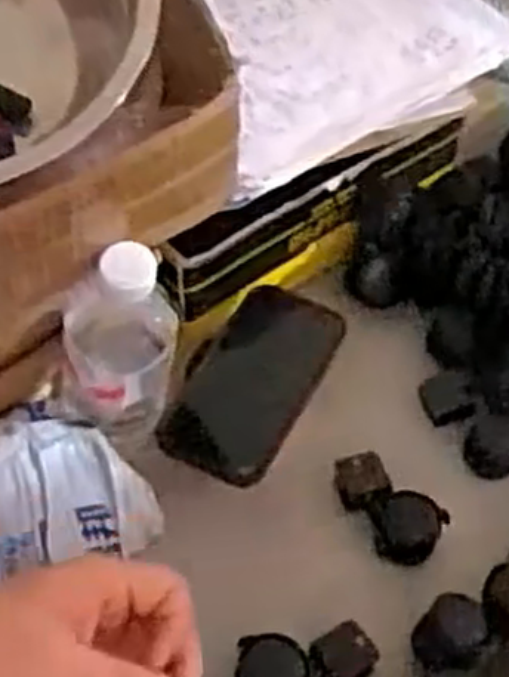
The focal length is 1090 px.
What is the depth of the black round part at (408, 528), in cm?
75.4
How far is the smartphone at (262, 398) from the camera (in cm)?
80.0
